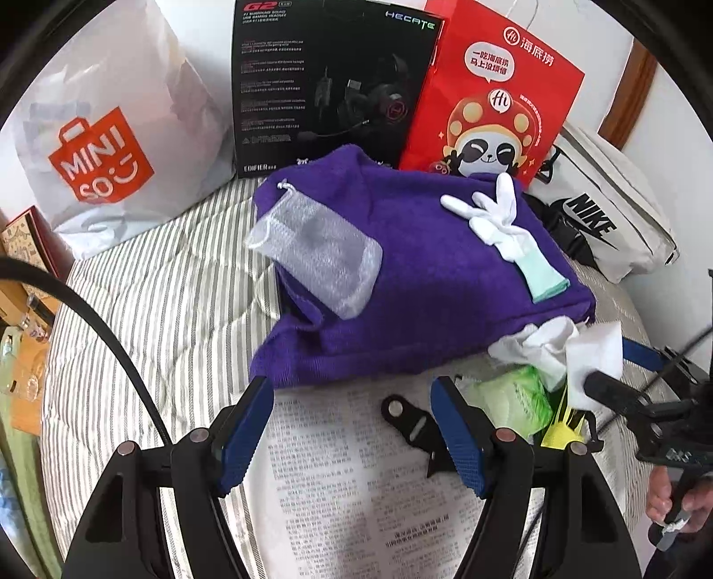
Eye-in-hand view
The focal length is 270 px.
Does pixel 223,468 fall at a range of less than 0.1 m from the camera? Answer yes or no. Yes.
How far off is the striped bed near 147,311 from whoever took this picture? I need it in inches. It's 7.5 in away.
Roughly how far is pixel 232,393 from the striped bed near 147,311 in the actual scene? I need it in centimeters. The distance is about 11.6 cm.
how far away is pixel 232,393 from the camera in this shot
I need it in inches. About 6.6 in from the camera.
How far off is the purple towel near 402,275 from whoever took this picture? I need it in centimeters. Around 24.0 cm.
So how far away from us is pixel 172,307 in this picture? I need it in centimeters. Its depth is about 19.8 cm.
